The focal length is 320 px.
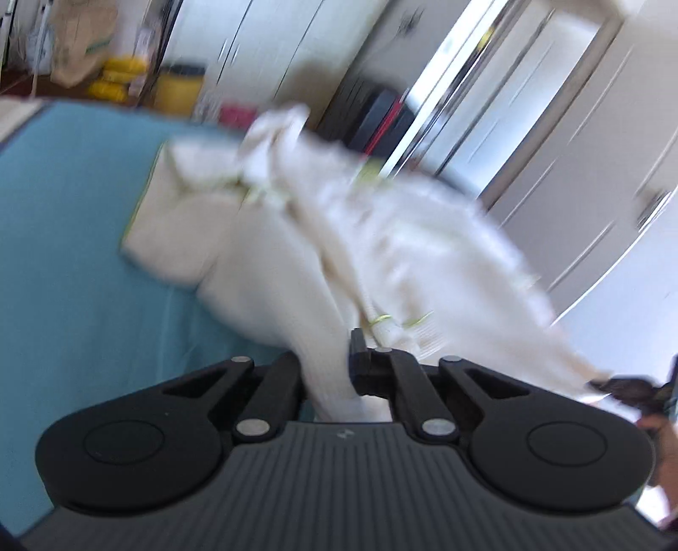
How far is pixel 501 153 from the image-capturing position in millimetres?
2517

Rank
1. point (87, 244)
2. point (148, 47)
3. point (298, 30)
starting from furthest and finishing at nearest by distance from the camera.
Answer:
point (298, 30)
point (148, 47)
point (87, 244)

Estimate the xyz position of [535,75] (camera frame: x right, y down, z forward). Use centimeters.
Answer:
(174.7, -175.8, 206.6)

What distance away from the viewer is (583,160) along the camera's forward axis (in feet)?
4.320

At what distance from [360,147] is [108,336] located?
111.9 centimetres

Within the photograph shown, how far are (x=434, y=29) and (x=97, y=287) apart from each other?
1523 millimetres

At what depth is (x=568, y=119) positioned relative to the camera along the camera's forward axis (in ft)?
4.578

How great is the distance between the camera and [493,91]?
2.266m

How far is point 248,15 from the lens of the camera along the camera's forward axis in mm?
1151

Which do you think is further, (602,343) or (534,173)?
(534,173)

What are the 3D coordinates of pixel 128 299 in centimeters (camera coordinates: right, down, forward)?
(-16.6, 2.3, 20.4)

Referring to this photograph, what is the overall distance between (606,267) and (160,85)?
2253 mm

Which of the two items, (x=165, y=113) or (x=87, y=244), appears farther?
(x=165, y=113)

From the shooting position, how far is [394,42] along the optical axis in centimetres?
131.1

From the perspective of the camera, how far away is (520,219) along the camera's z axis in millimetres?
1661

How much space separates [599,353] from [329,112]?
1822 millimetres

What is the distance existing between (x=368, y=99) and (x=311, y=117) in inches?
35.34

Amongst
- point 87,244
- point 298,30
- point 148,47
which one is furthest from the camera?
point 298,30

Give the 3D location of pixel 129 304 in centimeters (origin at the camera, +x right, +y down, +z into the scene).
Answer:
(-16.3, 2.7, 20.1)

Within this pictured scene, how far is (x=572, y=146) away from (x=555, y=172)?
8.08 inches

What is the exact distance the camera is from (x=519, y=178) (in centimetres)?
169.1

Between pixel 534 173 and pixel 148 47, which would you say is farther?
pixel 534 173

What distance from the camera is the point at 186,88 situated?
1059mm
